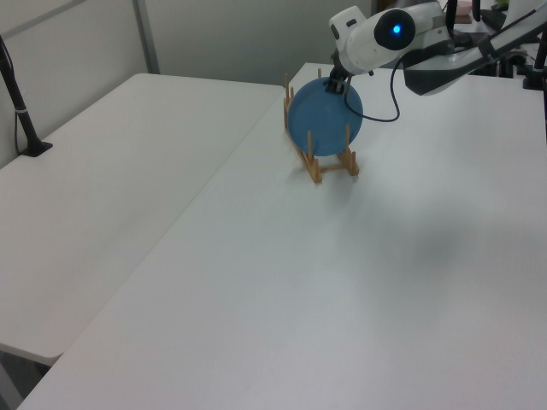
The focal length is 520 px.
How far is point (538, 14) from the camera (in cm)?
86.0
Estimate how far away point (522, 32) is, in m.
0.884
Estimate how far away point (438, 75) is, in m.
0.967
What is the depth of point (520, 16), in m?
0.871
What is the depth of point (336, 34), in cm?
105.5
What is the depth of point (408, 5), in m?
0.957
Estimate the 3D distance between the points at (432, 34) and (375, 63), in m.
0.112
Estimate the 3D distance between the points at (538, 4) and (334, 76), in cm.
44.9
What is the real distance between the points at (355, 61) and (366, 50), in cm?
6.6
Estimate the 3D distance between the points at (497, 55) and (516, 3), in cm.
9.2
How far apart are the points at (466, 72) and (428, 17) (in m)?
0.121
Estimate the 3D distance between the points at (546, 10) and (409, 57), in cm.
23.4
